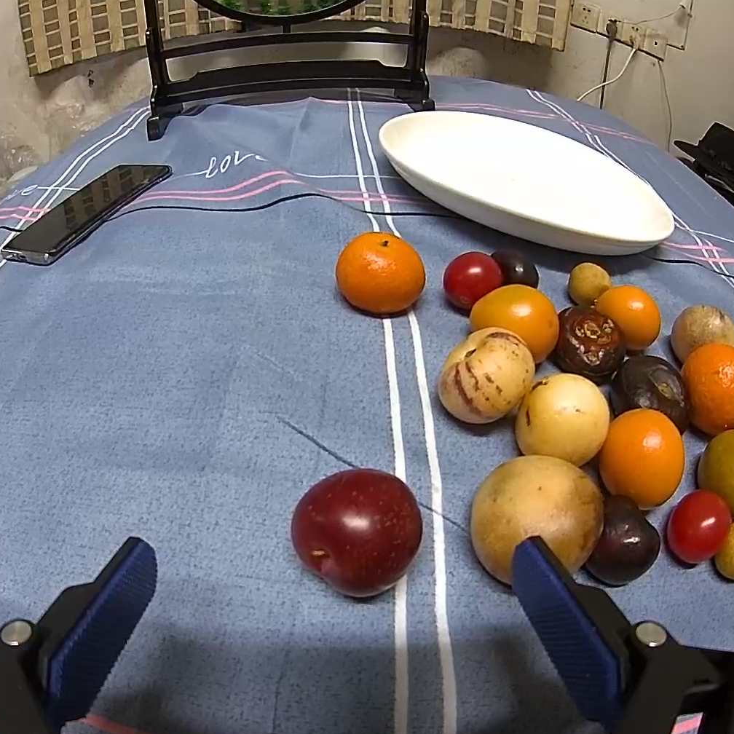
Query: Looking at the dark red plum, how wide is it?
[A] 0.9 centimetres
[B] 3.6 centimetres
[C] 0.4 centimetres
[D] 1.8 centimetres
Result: B
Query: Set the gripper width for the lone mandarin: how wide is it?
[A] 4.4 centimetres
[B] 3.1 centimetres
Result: A
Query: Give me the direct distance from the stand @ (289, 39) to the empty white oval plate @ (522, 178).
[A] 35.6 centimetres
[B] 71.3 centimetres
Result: A
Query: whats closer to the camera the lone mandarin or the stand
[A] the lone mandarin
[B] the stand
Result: A
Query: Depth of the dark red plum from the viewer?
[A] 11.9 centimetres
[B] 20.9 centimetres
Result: A
